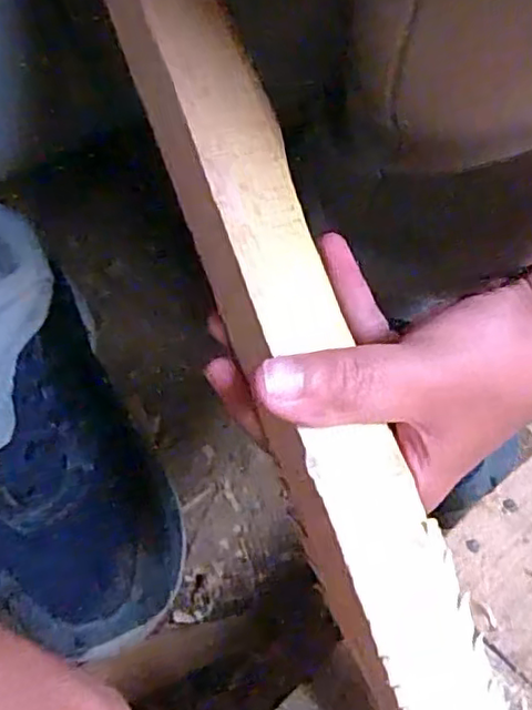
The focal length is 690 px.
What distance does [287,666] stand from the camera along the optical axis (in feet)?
1.17

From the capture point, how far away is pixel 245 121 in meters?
0.22

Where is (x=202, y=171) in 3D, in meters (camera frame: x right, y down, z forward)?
(-0.017, -0.055, 0.216)

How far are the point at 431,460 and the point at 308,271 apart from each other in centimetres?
7.9

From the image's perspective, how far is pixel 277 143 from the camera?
228mm

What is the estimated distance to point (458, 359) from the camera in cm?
22.3

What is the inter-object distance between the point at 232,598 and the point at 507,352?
0.768 ft

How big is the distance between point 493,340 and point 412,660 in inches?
4.25

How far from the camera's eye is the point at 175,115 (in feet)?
0.73

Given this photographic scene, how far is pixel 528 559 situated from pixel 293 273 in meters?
0.16

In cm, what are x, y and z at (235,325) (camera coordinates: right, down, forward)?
(-0.8, -0.9, 22.4)

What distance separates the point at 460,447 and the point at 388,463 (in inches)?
1.23

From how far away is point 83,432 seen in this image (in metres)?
0.39

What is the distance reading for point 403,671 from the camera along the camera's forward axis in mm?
204

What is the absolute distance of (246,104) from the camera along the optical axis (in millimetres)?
226

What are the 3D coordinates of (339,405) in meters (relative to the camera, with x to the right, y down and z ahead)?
(0.023, 0.015, 0.201)

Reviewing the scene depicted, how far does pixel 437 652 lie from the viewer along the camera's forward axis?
8.25 inches
